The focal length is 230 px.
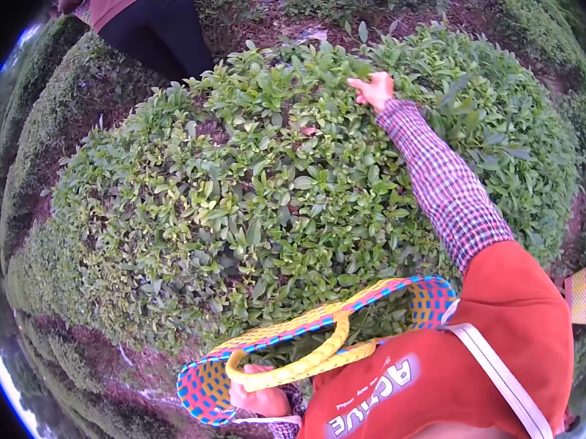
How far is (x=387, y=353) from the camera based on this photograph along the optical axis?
228 millimetres

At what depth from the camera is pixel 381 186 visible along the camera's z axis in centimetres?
37.3

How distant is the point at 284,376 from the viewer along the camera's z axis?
0.521ft

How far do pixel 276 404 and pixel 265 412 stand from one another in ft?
0.07

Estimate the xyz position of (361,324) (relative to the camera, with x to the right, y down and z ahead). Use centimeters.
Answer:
(12.2, 19.2, 36.8)

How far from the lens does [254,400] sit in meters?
0.21

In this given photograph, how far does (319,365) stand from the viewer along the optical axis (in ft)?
0.56

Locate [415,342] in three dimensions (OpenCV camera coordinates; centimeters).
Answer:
(13.8, 14.2, 20.4)

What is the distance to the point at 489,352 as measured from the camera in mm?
98

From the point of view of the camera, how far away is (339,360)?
0.18m

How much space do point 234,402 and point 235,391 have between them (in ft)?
0.06

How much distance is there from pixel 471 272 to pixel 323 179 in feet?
0.91

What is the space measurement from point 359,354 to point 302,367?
0.224 feet

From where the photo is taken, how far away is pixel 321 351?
0.18m

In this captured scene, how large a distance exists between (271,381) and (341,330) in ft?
0.29

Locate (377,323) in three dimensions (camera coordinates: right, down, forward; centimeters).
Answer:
(15.6, 19.4, 36.7)

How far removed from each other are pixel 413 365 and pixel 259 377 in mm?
160

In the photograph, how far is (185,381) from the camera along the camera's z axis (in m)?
0.29
